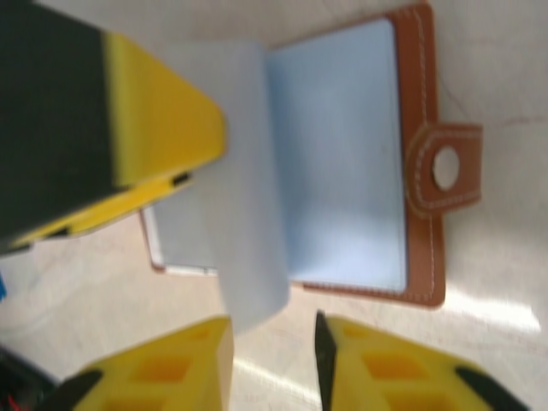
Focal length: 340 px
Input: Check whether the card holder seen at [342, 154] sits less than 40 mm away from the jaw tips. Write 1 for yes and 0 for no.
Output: 0
